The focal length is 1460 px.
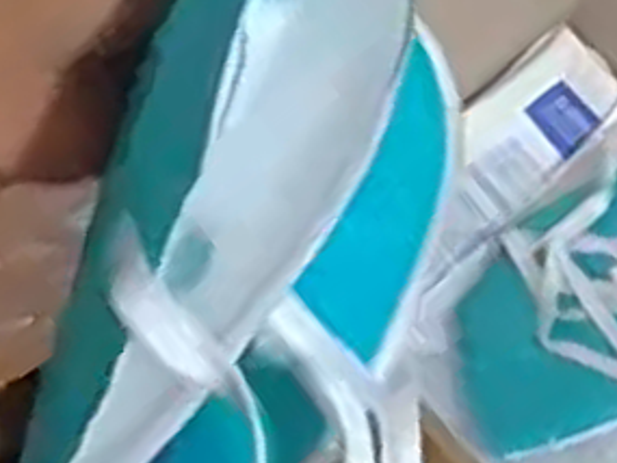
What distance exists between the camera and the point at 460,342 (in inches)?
22.59

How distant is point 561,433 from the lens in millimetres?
536

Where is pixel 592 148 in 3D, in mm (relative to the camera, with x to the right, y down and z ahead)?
(121, -36, 621)

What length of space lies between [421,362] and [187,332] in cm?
37.8

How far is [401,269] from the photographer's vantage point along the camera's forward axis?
0.261 metres

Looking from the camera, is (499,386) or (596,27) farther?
(596,27)

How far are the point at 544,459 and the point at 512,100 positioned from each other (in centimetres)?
17.4

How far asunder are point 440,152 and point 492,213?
368mm

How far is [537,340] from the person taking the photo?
560mm

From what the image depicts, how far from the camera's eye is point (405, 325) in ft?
1.962

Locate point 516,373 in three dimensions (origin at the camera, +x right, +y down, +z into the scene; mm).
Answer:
(79, 54, 555)

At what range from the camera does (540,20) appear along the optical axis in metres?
0.624

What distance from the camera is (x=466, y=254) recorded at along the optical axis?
607 millimetres

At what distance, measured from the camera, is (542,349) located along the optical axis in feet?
1.828

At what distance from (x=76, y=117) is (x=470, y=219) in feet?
1.243

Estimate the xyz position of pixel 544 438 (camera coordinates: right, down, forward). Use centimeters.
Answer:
(8.7, 7.6, 53.7)

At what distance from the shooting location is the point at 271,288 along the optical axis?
205 mm

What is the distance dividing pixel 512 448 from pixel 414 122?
12.30 inches

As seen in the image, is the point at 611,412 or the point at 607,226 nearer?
the point at 611,412

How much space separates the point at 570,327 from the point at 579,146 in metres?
0.102

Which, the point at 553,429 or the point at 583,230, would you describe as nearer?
the point at 553,429
